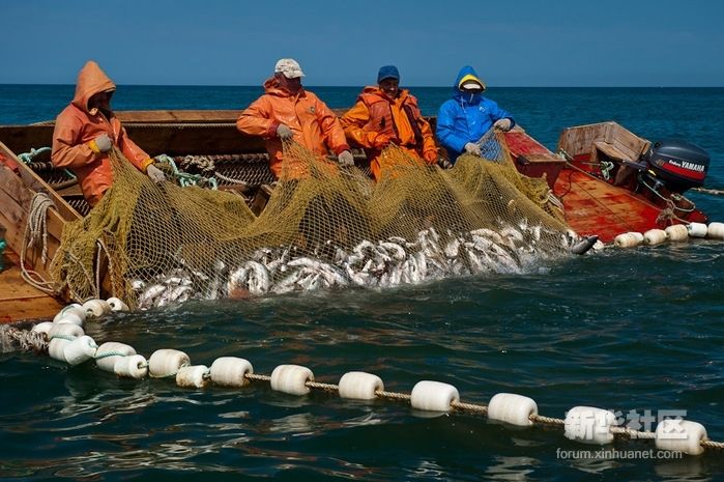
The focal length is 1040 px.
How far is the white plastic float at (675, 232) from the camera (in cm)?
1319.5
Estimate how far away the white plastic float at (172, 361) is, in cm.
753.1
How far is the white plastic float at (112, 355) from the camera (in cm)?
772.7
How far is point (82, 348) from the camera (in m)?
7.781
